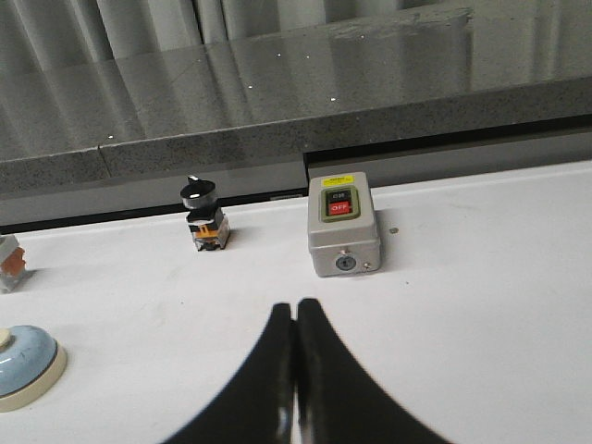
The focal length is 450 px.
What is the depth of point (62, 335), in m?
0.39
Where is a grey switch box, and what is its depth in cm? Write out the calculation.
Position in the image: (344, 240)
Edges: (308, 228), (375, 220)
Size in the image = sqrt((375 - 308)^2 + (228 - 220)^2) = 67 px
Actual size ≈ 5.5 cm
Distance = focal length * actual size / size in the image = 450 * 5.5 / 67 = 36.9 cm
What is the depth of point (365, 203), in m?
0.39
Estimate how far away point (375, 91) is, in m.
0.51
